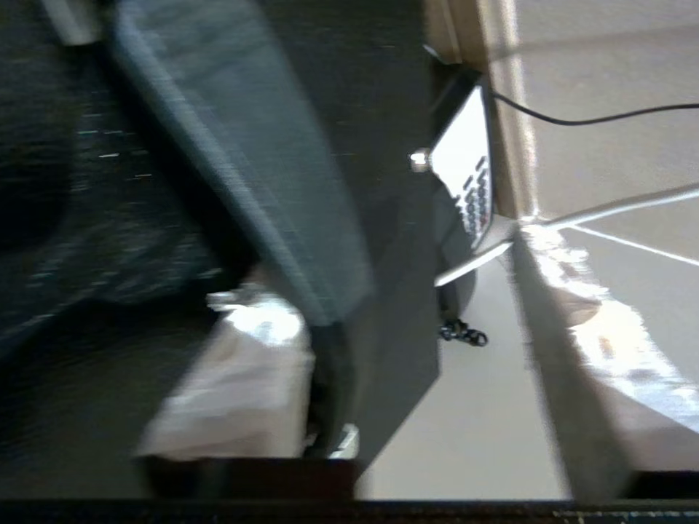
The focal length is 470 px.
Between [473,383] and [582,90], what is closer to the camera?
[582,90]

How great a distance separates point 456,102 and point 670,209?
0.222m

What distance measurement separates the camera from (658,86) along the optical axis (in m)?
0.310

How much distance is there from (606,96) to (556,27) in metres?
0.067

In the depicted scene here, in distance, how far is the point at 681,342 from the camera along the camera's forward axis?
40.0cm

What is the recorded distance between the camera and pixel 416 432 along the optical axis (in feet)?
1.490

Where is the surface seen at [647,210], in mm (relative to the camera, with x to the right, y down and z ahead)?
(278, -48, 419)

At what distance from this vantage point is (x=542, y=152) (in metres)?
0.442

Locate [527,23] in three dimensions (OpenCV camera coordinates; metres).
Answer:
(0.131, -0.175, 0.335)

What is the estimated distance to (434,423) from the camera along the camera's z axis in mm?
451

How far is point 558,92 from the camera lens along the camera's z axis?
0.369 m

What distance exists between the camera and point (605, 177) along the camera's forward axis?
1.376ft

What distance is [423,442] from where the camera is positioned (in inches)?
17.55

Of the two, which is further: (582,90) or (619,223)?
(619,223)

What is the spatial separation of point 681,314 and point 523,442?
0.618 ft

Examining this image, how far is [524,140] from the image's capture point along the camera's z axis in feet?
1.437

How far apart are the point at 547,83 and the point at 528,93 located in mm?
23

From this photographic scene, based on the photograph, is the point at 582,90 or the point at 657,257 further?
the point at 657,257

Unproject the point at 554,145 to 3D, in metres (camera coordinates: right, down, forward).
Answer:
(0.191, -0.108, 0.424)

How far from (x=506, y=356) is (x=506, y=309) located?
54 millimetres

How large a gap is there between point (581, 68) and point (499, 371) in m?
0.279
